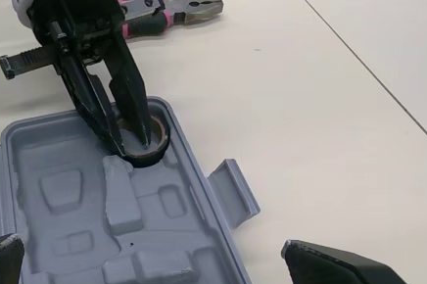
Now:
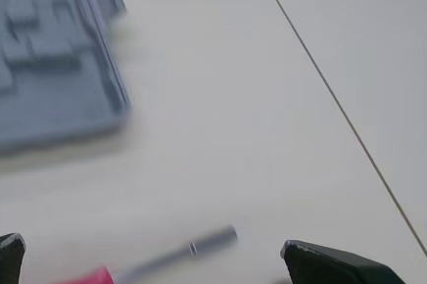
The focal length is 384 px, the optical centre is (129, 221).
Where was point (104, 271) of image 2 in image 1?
out of view
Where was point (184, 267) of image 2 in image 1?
out of view
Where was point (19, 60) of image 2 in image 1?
[123, 280]
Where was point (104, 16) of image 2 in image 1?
[228, 215]
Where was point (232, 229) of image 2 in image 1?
out of view
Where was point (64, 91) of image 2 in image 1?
out of view
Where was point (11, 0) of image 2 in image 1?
[109, 195]
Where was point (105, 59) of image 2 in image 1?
[234, 273]
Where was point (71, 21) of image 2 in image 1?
[182, 214]
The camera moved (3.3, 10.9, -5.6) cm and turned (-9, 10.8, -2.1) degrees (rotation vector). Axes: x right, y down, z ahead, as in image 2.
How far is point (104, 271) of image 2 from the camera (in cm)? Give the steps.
Same point in image 1: out of view, so can't triangulate
Estimated depth ~ 21.3 cm
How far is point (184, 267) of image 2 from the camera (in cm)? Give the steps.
Same point in image 1: out of view, so can't triangulate
Estimated depth ~ 23.6 cm
